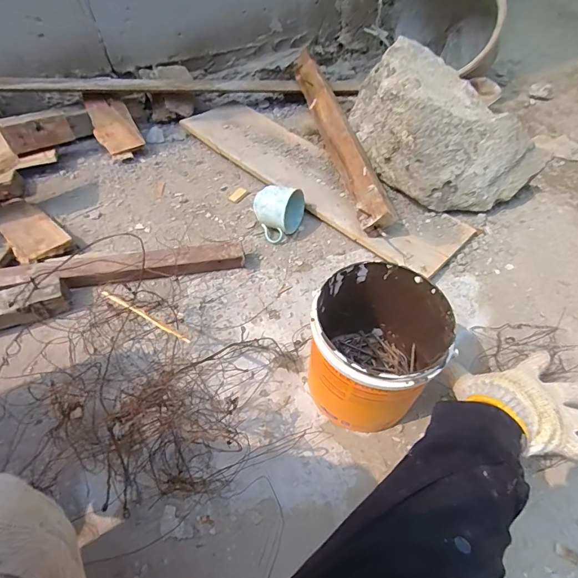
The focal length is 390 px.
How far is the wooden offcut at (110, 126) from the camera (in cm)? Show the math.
Edge pixels: (97, 94), (131, 158)
Real size ≈ 16.5 cm
Size in pixels = sqrt((131 - 97)^2 + (158 - 94)^2) = 72 px
Depth = focal length * real size / size in pixels = 390 * 16.5 / 72 = 89.4 cm
